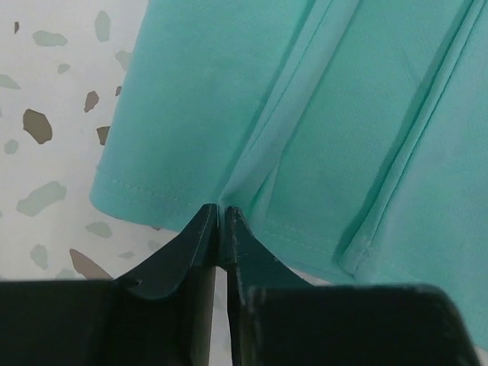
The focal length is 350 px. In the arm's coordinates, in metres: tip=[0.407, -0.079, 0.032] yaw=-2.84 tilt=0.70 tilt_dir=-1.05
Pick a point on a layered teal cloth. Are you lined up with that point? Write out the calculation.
Layered teal cloth: at (322, 86)
Going straight down, the gripper lands at: (228, 202)
Offset right in the picture ≈ 0.042 m
Offset up in the picture ≈ 0.054 m
Picture right, in the arm's axes = (cos(yaw), sin(yaw)) = (cos(-2.84), sin(-2.84)) = (-0.955, -0.297)
Picture up, in the arm's axes = (-sin(yaw), cos(yaw)) = (0.297, -0.955)
Move = offset right × picture right + offset up × picture up = 0.042 × (-0.955, -0.297) + 0.054 × (0.297, -0.955) = (-0.024, -0.064) m
Goal = tip + move = (0.407, -0.079) + (-0.024, -0.064) = (0.383, -0.143) m
Length of the move = √((-0.024)² + (-0.064)²) = 0.068 m
Lined up (within 0.02 m)? 0.068 ≥ 0.02, so no
